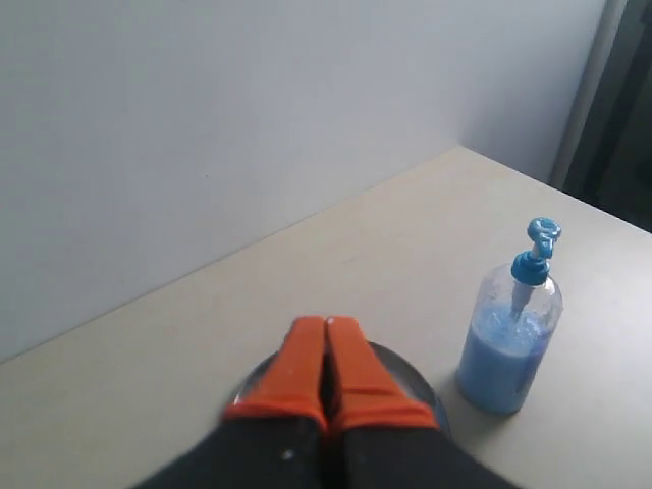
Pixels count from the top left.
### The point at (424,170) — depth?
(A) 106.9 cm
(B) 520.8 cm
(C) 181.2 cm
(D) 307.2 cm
(A) 106.9 cm

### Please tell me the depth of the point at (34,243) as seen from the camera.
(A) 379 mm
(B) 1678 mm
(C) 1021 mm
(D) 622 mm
(D) 622 mm

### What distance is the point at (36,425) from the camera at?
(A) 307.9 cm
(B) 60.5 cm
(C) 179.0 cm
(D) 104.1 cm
(B) 60.5 cm

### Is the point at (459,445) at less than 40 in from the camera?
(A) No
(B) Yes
(B) Yes

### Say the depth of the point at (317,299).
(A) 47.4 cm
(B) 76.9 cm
(B) 76.9 cm

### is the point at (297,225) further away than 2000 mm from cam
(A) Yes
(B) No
(B) No

